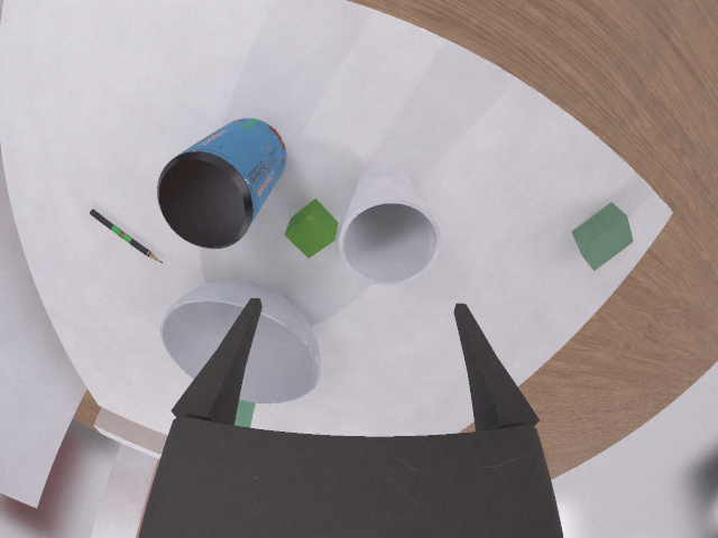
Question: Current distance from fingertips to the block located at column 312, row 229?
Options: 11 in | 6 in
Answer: 6 in

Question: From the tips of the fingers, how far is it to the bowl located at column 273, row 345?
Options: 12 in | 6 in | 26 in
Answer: 12 in

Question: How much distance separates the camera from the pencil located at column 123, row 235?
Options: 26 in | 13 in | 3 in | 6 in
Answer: 13 in

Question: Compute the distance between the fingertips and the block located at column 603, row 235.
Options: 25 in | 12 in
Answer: 12 in

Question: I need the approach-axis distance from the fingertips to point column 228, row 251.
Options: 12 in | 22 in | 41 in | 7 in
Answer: 7 in

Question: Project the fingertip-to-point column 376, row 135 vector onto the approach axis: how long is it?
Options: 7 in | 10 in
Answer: 7 in

